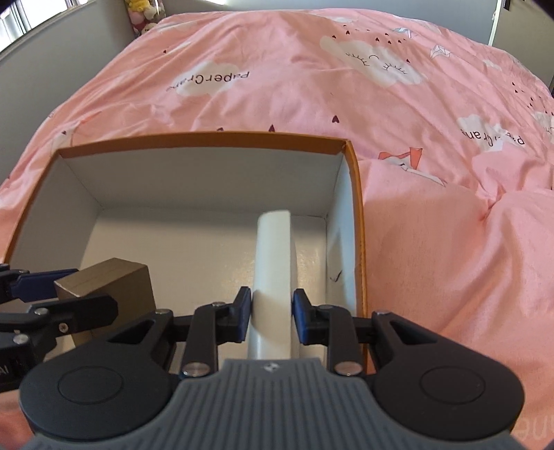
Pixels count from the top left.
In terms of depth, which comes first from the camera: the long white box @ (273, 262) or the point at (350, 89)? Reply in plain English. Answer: It looks like the long white box @ (273, 262) is nearer.
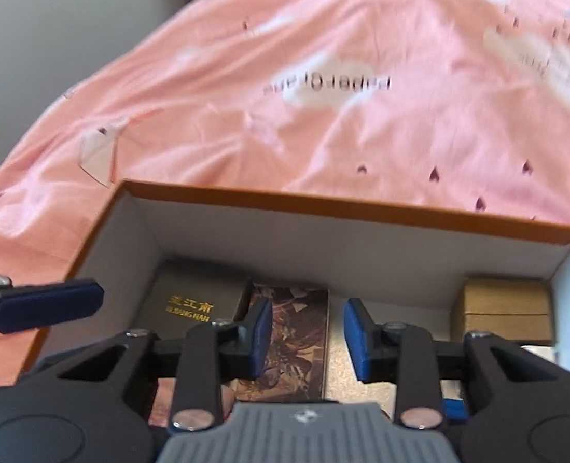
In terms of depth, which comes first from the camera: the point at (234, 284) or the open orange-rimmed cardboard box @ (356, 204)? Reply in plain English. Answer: It looks like the open orange-rimmed cardboard box @ (356, 204) is nearer.
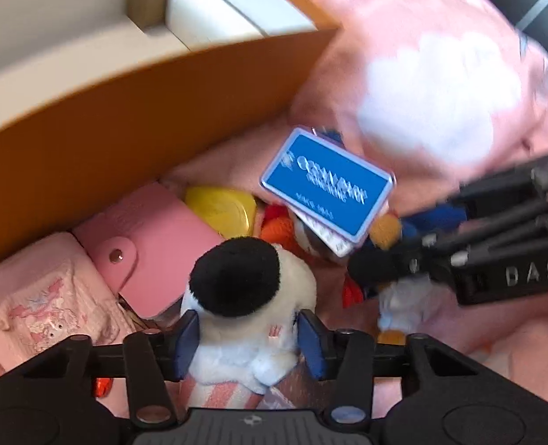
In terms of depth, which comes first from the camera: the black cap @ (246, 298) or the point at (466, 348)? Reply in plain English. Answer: It looks like the black cap @ (246, 298) is nearer.
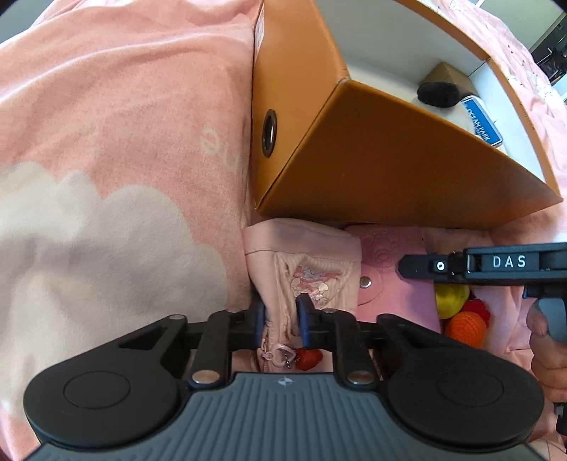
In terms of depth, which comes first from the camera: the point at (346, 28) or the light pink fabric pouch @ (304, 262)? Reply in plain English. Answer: It looks like the light pink fabric pouch @ (304, 262) is nearer.
